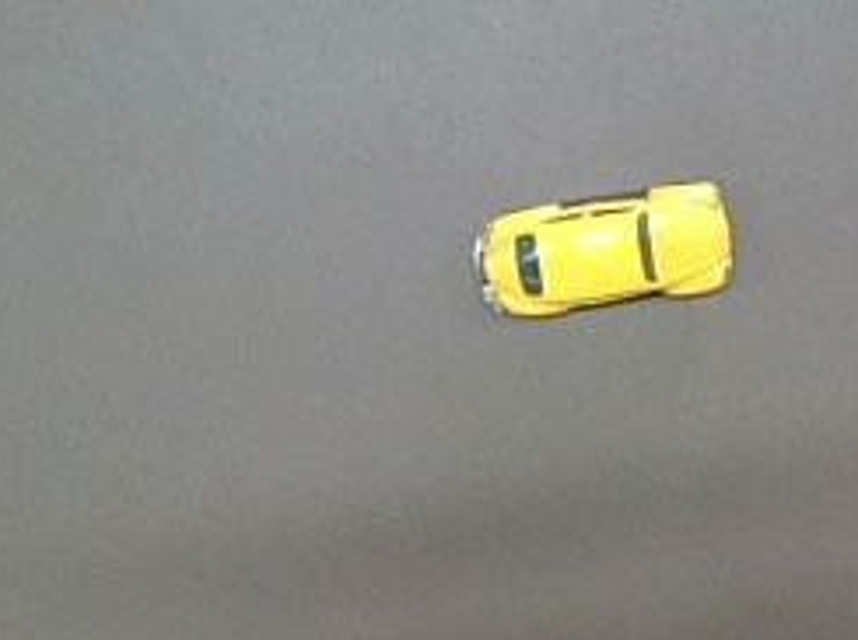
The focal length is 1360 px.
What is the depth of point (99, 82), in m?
0.577
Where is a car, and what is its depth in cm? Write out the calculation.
Location: (604, 250)
Edge pixels: (482, 274), (730, 232)
Span in pixels = sqrt((730 - 482)**2 + (274 - 232)**2) = 252 px
Real span ~ 10.8 cm
Depth = focal length * real span / span in pixels = 1360 * 10.8 / 252 = 58.3 cm
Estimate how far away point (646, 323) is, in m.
0.605
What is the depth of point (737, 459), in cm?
61.7
